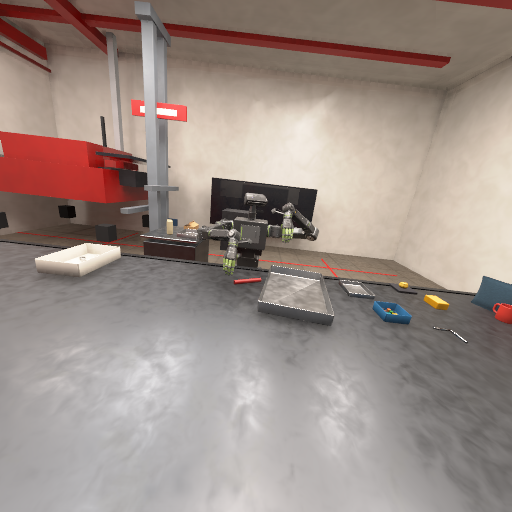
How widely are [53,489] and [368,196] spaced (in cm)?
631.9

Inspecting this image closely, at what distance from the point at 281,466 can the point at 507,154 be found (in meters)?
5.369

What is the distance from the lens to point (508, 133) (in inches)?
135.05

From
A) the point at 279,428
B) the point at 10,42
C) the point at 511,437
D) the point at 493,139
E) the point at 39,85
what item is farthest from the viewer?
the point at 39,85

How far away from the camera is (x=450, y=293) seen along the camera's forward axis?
156.1cm

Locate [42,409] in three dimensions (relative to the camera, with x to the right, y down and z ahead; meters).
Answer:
(-0.524, 0.376, 0.522)

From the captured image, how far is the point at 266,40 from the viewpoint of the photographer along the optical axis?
369.6 cm

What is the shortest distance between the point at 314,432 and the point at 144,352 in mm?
573

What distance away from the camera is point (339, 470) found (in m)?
0.471

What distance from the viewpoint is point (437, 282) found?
14.527ft

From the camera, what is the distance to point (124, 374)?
638 mm

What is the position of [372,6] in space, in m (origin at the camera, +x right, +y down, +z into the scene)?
(1.593, -3.411, 2.909)

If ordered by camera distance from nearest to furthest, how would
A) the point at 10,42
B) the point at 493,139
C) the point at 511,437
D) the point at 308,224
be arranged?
1. the point at 511,437
2. the point at 308,224
3. the point at 493,139
4. the point at 10,42

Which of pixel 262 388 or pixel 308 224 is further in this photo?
pixel 308 224

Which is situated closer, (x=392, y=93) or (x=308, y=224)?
(x=308, y=224)

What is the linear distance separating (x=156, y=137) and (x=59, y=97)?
369.0 cm

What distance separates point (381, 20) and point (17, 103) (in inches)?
268.44

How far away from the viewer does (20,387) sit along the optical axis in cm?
56.7

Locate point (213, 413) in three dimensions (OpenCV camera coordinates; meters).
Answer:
(-0.111, 0.413, 0.558)

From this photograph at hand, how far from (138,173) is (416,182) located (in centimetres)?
634.0

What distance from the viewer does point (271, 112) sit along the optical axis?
4958 mm

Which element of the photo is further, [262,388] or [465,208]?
[465,208]

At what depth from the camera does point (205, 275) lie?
1.385 meters
